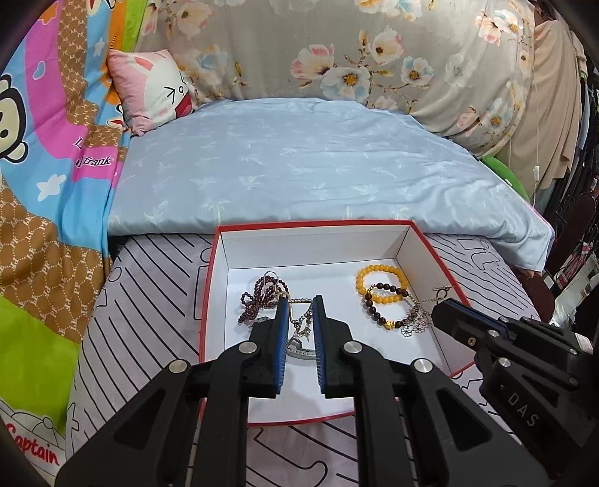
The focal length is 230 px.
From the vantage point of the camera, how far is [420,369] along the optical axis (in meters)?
0.060

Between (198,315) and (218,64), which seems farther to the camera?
(218,64)

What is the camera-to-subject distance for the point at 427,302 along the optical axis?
22.8cm

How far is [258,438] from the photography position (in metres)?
0.133

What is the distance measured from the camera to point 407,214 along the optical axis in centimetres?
31.9

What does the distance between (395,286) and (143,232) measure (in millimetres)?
336

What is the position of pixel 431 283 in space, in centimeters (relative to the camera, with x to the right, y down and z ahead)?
(14.6, 4.5, 22.3)

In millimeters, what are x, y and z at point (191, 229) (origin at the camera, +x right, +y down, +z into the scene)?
(-143, -18, 280)

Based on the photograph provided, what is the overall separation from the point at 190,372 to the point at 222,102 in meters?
1.001

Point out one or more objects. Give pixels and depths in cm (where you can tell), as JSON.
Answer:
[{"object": "dark red bead strand", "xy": [258, 296]}, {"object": "yellow bead bracelet", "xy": [380, 281]}, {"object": "red box", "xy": [210, 300], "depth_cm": 16.9}, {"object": "pale blue quilt", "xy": [300, 169], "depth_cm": 39.5}, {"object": "silver dangling earring", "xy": [301, 326]}]

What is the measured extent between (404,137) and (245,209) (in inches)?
27.57

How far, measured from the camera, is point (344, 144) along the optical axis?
535 millimetres

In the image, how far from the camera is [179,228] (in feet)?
0.908

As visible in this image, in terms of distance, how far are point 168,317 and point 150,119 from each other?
681mm

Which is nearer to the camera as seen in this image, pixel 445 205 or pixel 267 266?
pixel 267 266

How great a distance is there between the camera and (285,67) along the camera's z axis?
741mm

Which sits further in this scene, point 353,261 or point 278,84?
point 278,84

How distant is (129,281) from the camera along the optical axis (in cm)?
22.7
